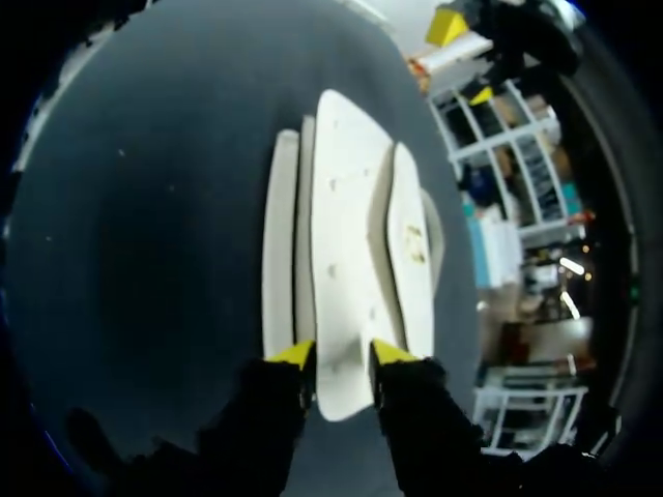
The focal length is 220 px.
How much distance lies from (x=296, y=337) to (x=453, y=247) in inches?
12.86

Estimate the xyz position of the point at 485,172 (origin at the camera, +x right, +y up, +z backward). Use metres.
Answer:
(2.024, 1.213, -2.478)

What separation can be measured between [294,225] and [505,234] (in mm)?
1723

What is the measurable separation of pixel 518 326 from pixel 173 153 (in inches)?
186.42

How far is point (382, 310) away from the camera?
0.128m

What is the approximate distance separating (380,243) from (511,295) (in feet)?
14.056

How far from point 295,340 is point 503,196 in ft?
9.773

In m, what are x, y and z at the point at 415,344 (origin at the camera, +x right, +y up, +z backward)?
(0.051, -0.060, -0.140)

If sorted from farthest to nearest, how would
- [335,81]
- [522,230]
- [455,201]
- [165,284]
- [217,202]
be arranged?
[522,230] > [455,201] > [335,81] > [217,202] > [165,284]

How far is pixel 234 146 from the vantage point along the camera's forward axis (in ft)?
0.452

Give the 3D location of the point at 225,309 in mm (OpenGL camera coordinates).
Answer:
(-73, -32, -121)

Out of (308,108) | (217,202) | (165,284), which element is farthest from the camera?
(308,108)

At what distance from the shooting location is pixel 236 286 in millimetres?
128

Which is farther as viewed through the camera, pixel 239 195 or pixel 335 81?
pixel 335 81

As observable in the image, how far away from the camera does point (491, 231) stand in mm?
1407

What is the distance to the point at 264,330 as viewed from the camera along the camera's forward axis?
13.1 centimetres

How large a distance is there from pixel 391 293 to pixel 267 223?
0.307 feet

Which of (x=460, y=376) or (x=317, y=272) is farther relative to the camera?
(x=460, y=376)

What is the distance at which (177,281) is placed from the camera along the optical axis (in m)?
0.104

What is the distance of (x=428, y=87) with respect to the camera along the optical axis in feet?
8.493

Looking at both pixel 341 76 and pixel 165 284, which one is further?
pixel 341 76

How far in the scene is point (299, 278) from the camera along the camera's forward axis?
0.453ft

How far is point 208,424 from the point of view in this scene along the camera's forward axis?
0.093 m
